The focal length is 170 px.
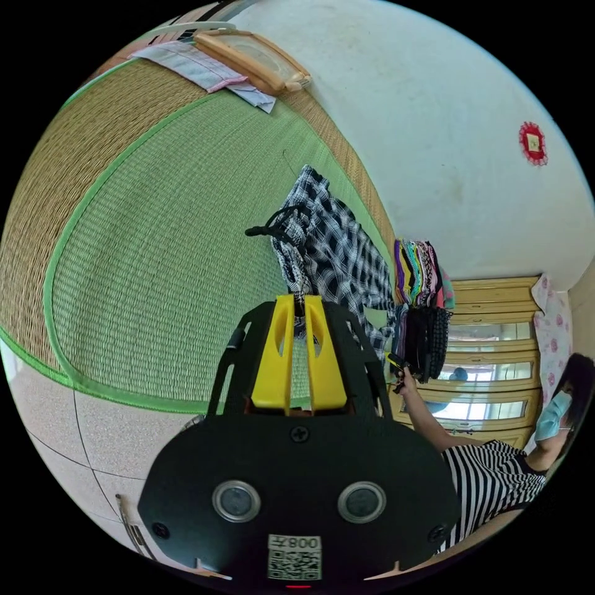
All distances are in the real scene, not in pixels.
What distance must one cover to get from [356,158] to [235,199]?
0.711 meters

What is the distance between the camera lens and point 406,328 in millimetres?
868

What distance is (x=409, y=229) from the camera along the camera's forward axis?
3.208ft

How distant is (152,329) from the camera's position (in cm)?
14.0

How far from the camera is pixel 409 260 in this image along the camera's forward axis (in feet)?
3.050

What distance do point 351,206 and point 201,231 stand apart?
1.625ft

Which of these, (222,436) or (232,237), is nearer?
(222,436)

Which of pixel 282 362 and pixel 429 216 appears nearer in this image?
pixel 282 362

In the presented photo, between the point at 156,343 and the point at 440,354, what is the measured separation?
3.655 ft

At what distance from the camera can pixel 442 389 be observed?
44.97 inches

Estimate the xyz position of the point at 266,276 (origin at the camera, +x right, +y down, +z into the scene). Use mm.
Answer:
(-52, -39, 259)

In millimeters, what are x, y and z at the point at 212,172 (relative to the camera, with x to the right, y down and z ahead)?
(-124, -181, 185)

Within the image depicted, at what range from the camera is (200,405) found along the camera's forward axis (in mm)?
169

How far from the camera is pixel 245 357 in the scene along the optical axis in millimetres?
78

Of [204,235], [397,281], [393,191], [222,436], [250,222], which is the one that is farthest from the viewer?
[397,281]

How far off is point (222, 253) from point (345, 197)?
462 millimetres

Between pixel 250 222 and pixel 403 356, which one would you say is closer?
pixel 250 222

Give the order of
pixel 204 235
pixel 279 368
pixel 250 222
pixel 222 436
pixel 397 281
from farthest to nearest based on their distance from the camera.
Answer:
pixel 397 281 → pixel 250 222 → pixel 204 235 → pixel 279 368 → pixel 222 436

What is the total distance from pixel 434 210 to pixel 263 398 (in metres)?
1.197

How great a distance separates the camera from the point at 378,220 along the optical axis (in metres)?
0.756

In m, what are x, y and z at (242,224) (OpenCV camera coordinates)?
(-0.084, -0.111, 0.228)

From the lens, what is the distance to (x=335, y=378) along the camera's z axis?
0.070 metres

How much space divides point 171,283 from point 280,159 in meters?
0.311
